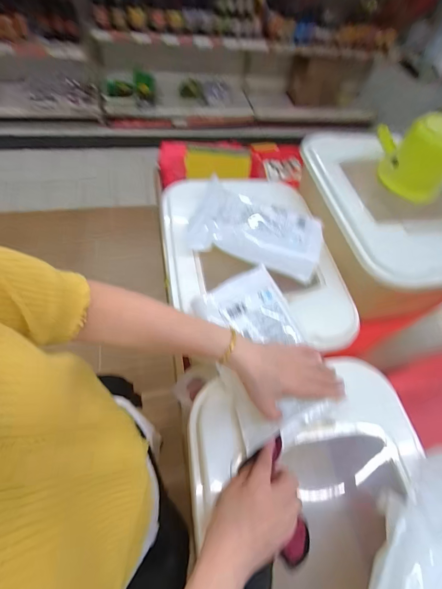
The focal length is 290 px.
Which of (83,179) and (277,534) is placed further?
(83,179)

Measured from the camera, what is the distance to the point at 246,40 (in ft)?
6.25

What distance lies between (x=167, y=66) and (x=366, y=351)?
8.116 ft

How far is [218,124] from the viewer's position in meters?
2.36

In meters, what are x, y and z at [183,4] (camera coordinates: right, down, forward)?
(-0.219, -1.710, 1.713)

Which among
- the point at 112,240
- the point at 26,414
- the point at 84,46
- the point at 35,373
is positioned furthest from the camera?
the point at 84,46

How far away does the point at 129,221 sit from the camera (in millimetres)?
1780

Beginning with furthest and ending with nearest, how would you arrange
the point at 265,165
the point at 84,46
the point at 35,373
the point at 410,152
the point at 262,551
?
the point at 84,46 → the point at 265,165 → the point at 410,152 → the point at 262,551 → the point at 35,373

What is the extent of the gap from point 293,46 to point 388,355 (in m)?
2.19

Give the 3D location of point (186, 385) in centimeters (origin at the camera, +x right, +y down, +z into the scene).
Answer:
(-7.5, 19.6, 62.3)

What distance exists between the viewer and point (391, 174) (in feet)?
1.95

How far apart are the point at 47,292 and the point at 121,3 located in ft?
8.23

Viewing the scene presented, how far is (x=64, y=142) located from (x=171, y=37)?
1.03 meters

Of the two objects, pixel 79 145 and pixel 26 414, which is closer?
pixel 26 414

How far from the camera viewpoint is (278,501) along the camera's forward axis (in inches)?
13.16

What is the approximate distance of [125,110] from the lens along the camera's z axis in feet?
7.39

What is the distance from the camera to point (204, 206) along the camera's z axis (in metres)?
0.59

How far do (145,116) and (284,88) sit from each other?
1095mm

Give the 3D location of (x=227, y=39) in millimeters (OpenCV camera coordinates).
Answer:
(42, -1703, 1940)

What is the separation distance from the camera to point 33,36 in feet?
6.21

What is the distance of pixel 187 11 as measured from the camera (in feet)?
5.72

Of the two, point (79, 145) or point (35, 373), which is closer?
point (35, 373)

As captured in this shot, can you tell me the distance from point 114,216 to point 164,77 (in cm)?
127.9
